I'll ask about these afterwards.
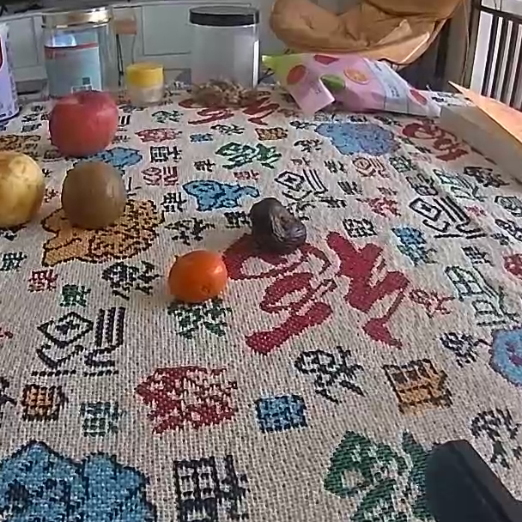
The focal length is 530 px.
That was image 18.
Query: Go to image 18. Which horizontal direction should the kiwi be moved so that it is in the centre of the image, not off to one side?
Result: right
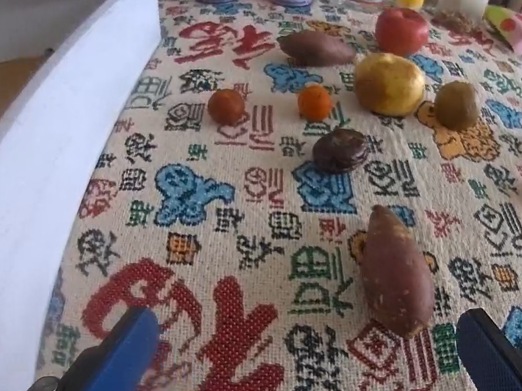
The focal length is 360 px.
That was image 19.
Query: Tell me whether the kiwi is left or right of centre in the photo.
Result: right
